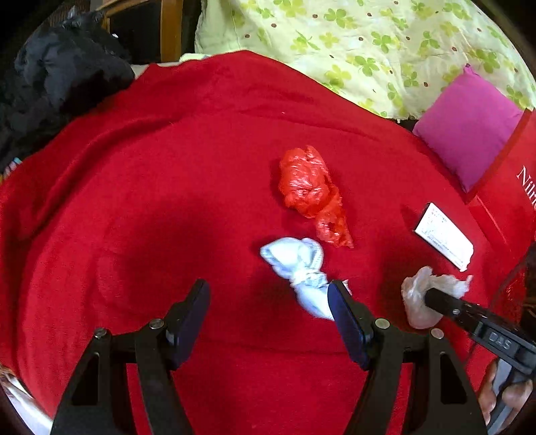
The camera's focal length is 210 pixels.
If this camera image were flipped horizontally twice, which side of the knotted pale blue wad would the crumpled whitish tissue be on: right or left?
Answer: right
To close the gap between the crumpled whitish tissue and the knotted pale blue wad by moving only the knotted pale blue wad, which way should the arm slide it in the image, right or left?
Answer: right
